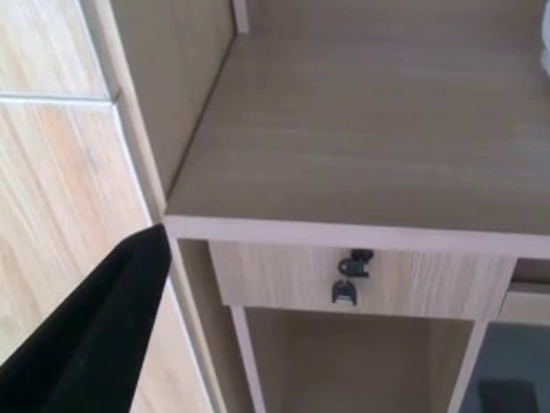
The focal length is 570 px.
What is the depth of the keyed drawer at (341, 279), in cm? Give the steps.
Real size ≈ 28.8 cm
Endpoints: (216, 273), (505, 289)
Size in the image = sqrt((505 - 216)^2 + (289 - 273)^2) = 289 px
Distance from the camera = focal length * real size / size in the image = 570 * 28.8 / 289 = 56.8 cm
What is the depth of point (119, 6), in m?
0.396
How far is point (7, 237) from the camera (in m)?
0.537
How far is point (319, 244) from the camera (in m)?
0.512
